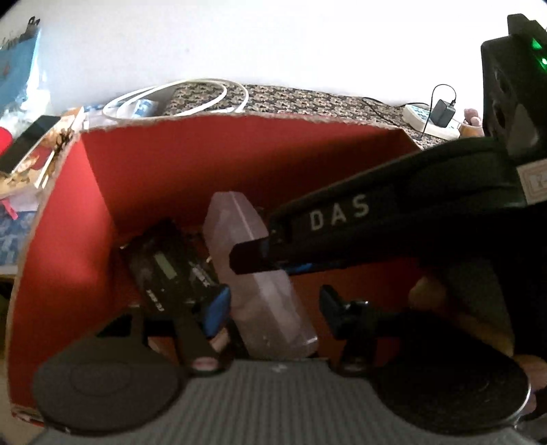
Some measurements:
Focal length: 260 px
Q: From where this photo was taken, how far away is the spot at pixel (118, 292) in millimetres?
A: 191
Q: Depth comparison between the spot at pixel (351, 208) and the spot at pixel (301, 43): which is farther?
A: spot at pixel (301, 43)
Q: Please compare the spot at pixel (395, 140) and the spot at pixel (423, 107) and say which is nearer to the camera.
A: spot at pixel (395, 140)
Q: How far are the spot at pixel (395, 140) and the spot at pixel (301, 43) from each other in millimetres?
A: 417
Q: Next: the spot at pixel (412, 124) or the spot at pixel (205, 126), which is closer to the camera?
A: spot at pixel (205, 126)
